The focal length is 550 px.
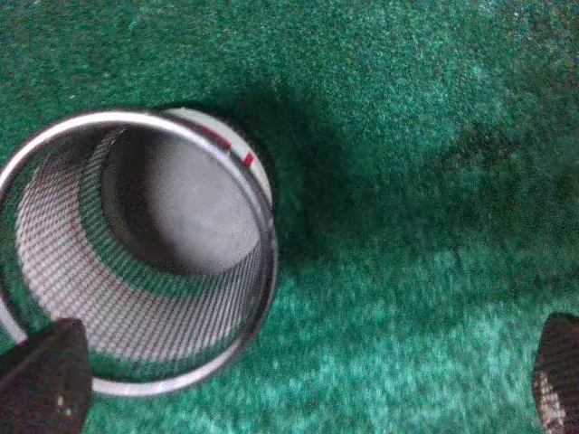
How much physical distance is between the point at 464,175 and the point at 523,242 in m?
0.046

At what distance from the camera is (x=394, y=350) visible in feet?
0.944

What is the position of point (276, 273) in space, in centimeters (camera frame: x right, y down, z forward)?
(-0.4, 2.0, 18.1)

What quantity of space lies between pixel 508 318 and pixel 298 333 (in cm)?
10.8

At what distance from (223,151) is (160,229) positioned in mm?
114

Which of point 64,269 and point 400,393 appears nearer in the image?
point 64,269

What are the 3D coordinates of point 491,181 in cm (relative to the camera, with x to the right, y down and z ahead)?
(9.7, -1.6, 26.6)

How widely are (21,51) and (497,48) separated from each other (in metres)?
0.216

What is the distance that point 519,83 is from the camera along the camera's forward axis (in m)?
0.255

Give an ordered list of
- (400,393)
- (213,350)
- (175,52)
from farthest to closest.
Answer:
(400,393)
(175,52)
(213,350)

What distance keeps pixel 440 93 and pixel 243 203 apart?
10.5 centimetres

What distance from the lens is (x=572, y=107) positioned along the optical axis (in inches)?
10.14

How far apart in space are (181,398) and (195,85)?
163 mm

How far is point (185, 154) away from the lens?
0.258m

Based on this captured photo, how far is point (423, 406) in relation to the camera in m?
0.296

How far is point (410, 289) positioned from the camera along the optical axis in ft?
0.916

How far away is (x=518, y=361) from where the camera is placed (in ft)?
0.948

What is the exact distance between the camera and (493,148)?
26.2 centimetres

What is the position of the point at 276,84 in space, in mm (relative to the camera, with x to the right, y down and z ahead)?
(-6, -60, 254)

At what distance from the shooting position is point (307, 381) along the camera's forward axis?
292mm

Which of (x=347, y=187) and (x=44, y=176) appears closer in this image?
(x=44, y=176)

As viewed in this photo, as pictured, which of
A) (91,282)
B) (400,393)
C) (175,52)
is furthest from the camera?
(400,393)

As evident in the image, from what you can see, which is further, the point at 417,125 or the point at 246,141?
the point at 417,125
